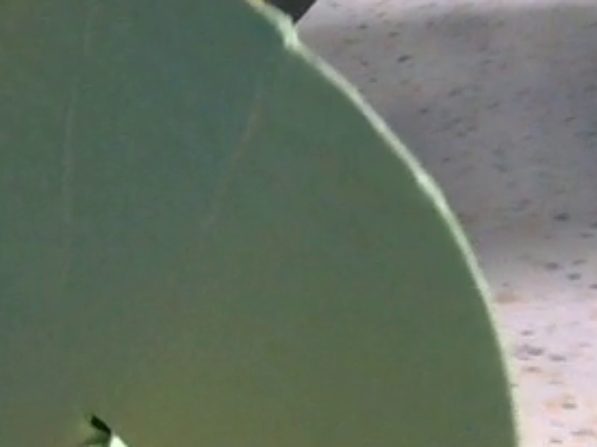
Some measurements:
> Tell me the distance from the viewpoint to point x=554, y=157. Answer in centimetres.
About 26.9 cm.
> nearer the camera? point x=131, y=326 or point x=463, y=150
Point x=131, y=326.
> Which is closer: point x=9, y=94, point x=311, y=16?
Point x=9, y=94.
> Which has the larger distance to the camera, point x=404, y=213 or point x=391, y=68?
Point x=391, y=68.
